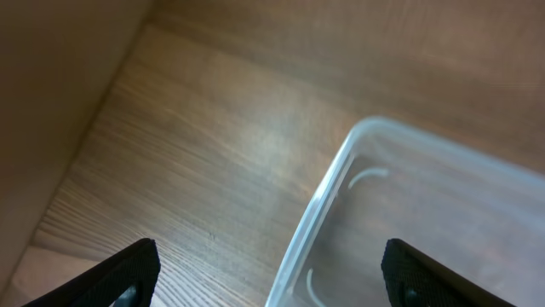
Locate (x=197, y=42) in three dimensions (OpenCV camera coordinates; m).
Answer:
(-0.091, -0.136, 0.333)

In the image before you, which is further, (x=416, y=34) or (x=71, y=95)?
(x=71, y=95)

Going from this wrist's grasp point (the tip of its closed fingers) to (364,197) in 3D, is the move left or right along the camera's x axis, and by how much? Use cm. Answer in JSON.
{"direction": "right", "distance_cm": 9.1}

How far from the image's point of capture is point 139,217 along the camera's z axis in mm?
321

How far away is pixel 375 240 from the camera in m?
0.265

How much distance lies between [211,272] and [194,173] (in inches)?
4.27

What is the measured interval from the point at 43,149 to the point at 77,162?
1.52 inches

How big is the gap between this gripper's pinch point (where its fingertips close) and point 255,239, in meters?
0.202

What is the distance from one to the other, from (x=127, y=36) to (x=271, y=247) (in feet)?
1.043

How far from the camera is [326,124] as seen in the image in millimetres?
288

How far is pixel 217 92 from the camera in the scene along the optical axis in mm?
319

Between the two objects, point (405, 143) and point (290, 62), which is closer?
point (405, 143)

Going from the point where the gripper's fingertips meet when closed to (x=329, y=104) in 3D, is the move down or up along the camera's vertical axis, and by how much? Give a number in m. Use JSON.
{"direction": "up", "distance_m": 0.086}

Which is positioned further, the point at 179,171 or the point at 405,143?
the point at 179,171

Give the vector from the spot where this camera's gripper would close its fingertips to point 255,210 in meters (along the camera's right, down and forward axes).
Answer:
(-0.018, 0.025, 0.198)

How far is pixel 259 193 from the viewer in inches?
11.59

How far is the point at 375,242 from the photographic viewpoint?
26.4 centimetres

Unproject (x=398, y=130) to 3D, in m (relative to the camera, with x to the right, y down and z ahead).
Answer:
(0.124, -0.023, 0.273)

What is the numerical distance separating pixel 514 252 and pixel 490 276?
29mm

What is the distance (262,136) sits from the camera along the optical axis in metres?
0.301

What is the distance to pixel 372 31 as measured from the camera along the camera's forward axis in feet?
0.952

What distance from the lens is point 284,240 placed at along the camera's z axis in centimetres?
28.2

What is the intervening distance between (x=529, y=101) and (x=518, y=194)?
0.283 ft

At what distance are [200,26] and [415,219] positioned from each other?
1.053 feet

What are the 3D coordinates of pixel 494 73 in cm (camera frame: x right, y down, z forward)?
(21.1, -7.7, 26.0)
